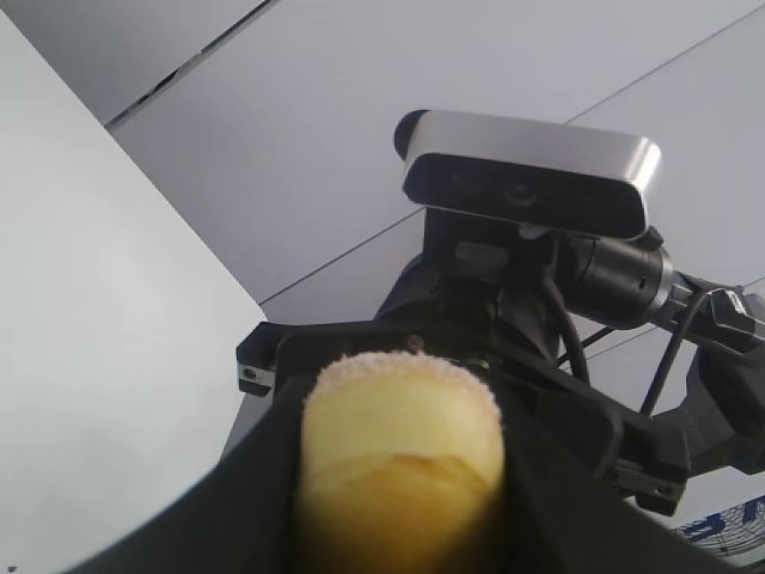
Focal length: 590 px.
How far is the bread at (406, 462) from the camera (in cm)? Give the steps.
Actual size ≈ 2.9 cm
Opposite edges: (301, 462), (503, 462)
Size in the image = 503 − 301 = 202 px
Depth = focal length × actual size / size in the image = 590 × 2.9 / 202 = 8.5 cm
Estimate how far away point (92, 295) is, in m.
0.507
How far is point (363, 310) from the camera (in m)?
0.959
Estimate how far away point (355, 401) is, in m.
0.086
